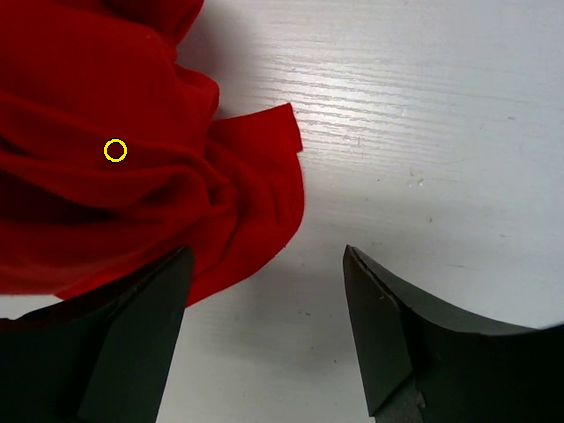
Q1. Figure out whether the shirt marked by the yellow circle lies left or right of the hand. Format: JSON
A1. {"estimate": "left"}

